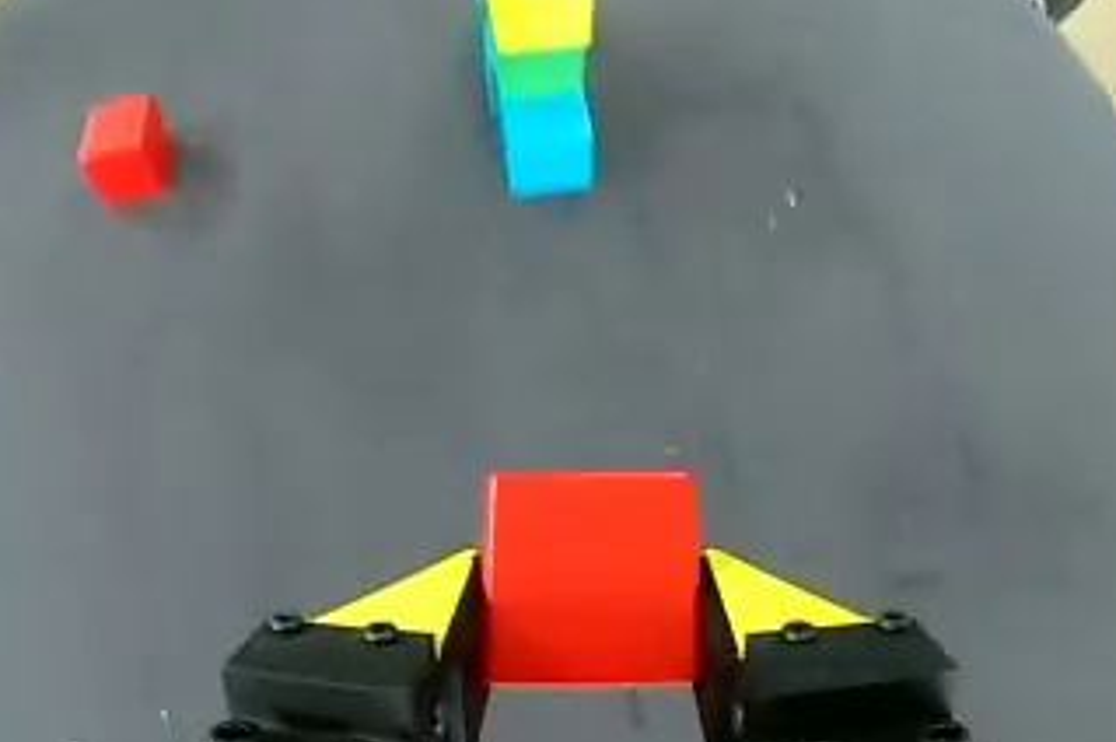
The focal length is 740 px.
**Question:** If the box drawn around the red cube at (124, 141) is expanded until it covers the blue cube at (544, 127) too, which vertical edge of the box stays where it was, the left or right one?
**Answer:** left

**Question:** A crop window starts centred on the image; to bring it closer to the red cube at (124, 141), should it slide right or left?
**Answer:** left

